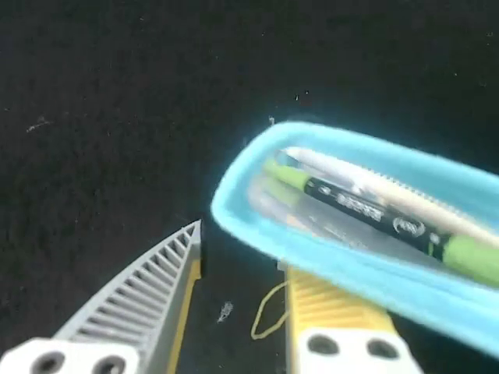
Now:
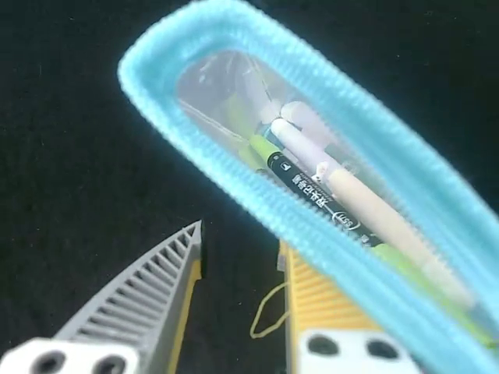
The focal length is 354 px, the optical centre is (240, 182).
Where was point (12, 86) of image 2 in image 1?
[88, 76]
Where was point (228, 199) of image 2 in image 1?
hidden
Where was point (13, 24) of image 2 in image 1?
[91, 17]
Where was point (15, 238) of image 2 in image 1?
[82, 217]
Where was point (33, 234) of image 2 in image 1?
[99, 216]
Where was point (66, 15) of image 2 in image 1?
[141, 12]
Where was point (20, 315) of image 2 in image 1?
[82, 289]
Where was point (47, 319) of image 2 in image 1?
hidden
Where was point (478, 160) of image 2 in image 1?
out of view
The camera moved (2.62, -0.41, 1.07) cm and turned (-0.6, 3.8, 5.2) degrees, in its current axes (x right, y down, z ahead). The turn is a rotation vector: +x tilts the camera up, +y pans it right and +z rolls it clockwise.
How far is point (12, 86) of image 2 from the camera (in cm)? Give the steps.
Match in image 1: (88, 76)
Lens distortion: small
Corrected for the turn = (88, 76) rotated by (0.6, -3.8, -5.2) degrees = (49, 84)
Disparity in x = 49 − 12 = 37 px
Pixels from centre = 49 − 240 = -191 px
Depth = (focal length × move right − pixels from centre × move ahead) ÷ disparity = (354 × 2.62 − (-191) × 1.07) ÷ 37 = (927.48 − (-204.37)) ÷ 37 = 1131.85 ÷ 37 = 30.6 cm
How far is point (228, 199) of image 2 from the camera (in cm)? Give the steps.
Match in image 1: hidden, so can't triangulate
Depth ≈ 27.4 cm
